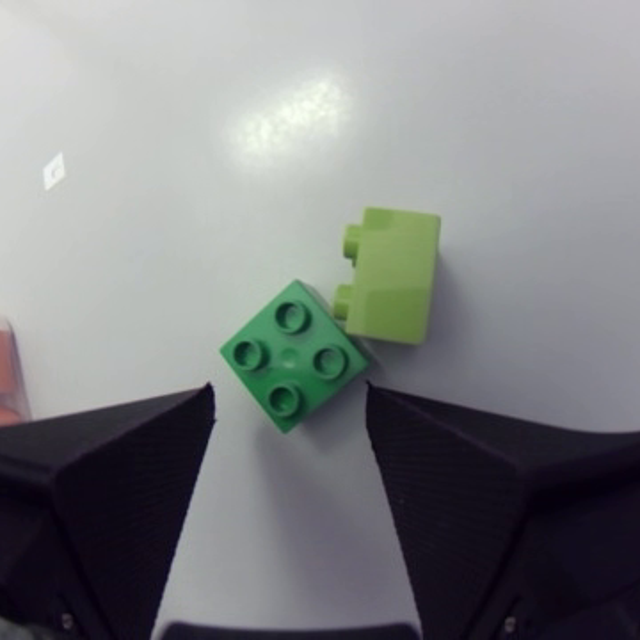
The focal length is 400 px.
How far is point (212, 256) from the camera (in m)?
0.14
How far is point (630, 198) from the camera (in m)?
0.10
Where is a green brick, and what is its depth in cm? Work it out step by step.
Position in the image: (292, 354)
Edges: (259, 314), (328, 398)
Size in the image = √((328 - 259)² + (398 - 314)²) = 109 px
Actual size ≈ 2.9 cm
Distance from the camera = focal length × actual size / size in the image = 400 × 2.9 / 109 = 10.6 cm
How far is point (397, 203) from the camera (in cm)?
12.5
